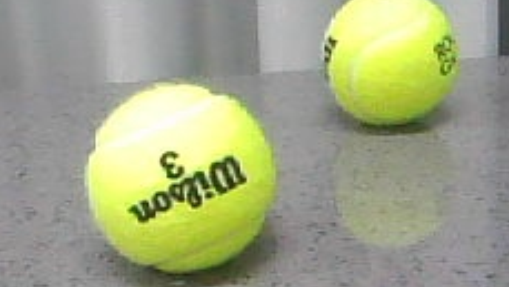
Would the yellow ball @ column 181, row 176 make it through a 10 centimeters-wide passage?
yes

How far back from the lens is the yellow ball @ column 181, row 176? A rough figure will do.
Estimated at 0.37 meters.

